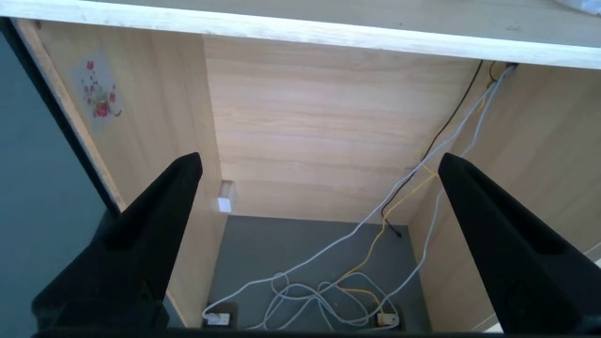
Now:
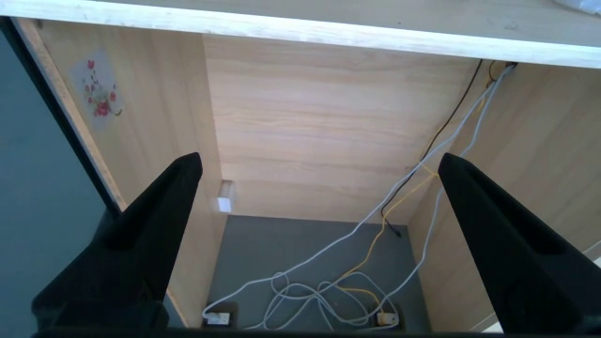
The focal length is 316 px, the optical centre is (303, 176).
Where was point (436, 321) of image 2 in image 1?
[436, 321]
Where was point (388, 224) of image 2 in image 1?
[388, 225]
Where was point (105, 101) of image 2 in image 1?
[105, 102]
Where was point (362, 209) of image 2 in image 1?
[363, 210]
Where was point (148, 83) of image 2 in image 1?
[148, 83]
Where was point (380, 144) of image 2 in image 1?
[381, 144]
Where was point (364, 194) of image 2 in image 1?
[365, 195]
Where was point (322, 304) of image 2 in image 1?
[322, 305]
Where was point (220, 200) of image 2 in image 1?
[220, 200]
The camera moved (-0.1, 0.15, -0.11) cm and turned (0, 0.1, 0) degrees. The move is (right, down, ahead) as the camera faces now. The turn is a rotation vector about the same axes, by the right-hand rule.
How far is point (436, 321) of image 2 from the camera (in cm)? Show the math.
Match in image 1: (436, 321)
Lens distortion: small
With the camera's turn undone = (436, 321) rotated by (0, -0.1, 0) degrees = (435, 321)
Parallax in x = 435 - 436 = -1 px, too small to triangulate
Estimated depth: about 108.4 cm
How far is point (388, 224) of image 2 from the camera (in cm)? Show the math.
Match in image 1: (388, 225)
Lens distortion: small
With the camera's turn undone = (388, 225) rotated by (0, -0.1, 0) degrees = (387, 225)
Parallax in x = 387 - 388 = -1 px, too small to triangulate
Estimated depth: about 132.7 cm
